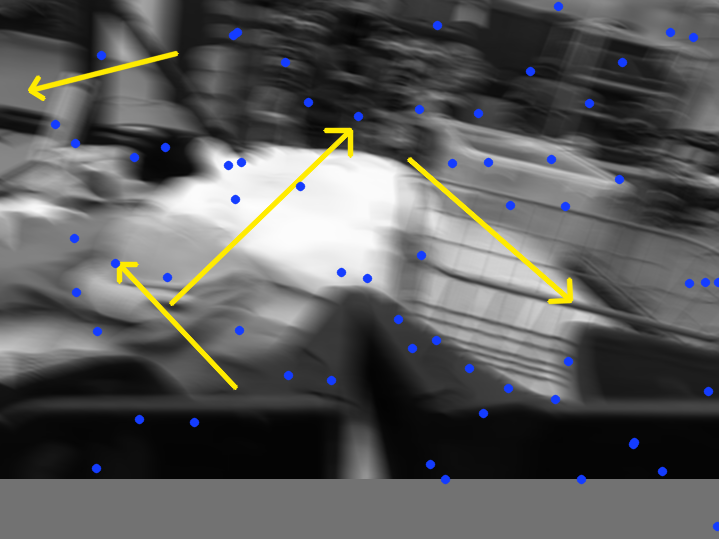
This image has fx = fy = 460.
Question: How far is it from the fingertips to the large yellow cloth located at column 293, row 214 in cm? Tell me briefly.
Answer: Close to 35.3cm.

